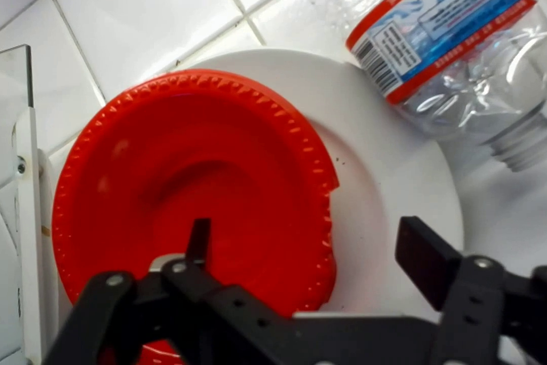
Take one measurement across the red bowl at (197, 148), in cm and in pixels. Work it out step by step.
True size ≈ 13.9 cm
Edge pixels: (59, 180), (328, 198)
Size in pixels = sqrt((328 - 59)^2 + (198 - 180)^2) = 270 px
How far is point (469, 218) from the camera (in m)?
0.196
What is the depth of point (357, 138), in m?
0.204
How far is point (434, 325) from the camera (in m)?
0.090
